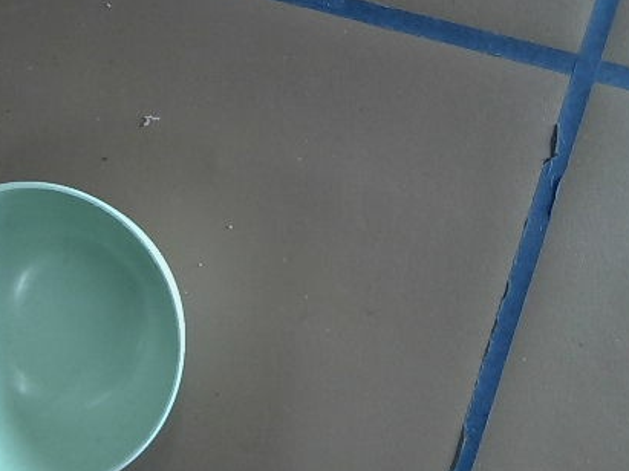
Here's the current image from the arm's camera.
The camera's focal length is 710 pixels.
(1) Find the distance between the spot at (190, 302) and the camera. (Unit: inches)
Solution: 13.8 in
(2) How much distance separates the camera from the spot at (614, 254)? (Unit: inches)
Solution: 13.3 in
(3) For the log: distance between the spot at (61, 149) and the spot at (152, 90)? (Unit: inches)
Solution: 2.1 in
